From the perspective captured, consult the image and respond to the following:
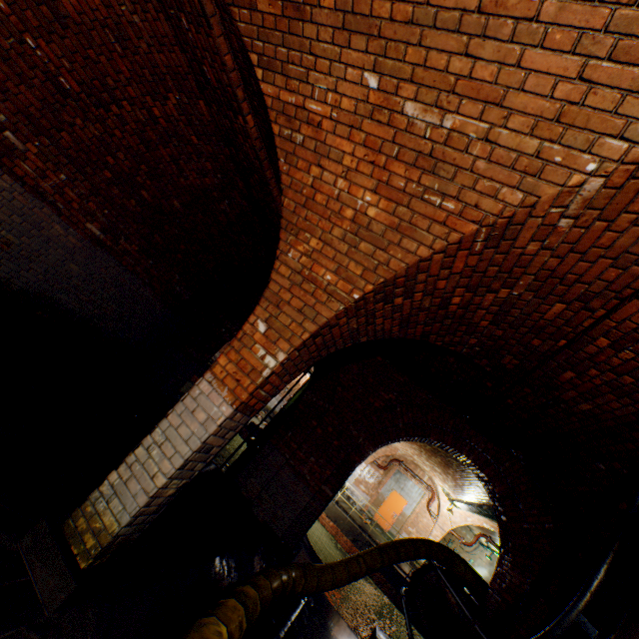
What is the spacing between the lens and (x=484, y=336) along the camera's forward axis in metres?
3.67

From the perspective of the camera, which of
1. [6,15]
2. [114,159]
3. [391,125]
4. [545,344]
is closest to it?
[391,125]

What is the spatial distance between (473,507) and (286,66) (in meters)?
15.7

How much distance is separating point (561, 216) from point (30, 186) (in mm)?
6654

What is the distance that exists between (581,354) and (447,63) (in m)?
2.70

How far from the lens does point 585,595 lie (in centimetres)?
275

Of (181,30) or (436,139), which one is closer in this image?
(436,139)

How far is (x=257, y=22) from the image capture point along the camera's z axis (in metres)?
2.71

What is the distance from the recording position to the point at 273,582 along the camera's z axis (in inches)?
173

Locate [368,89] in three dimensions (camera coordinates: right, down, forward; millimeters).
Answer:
(364, -1694, 2352)

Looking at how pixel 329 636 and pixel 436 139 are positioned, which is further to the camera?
pixel 329 636

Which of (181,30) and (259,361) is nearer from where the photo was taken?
(259,361)

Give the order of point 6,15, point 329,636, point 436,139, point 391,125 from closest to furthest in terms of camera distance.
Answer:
point 436,139, point 391,125, point 6,15, point 329,636

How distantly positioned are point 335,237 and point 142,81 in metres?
3.94

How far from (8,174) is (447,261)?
19.9 ft

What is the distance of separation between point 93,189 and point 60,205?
0.56m

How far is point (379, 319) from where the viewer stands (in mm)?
3258

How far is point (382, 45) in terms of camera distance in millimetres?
2148

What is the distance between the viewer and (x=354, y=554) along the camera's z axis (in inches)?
260

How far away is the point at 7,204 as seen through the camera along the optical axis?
4.74 meters

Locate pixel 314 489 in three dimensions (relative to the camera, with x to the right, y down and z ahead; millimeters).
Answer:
(-114, 3528, 6621)

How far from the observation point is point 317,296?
291 cm

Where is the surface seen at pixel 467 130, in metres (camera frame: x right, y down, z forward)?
(0.95, -1.21, 2.05)
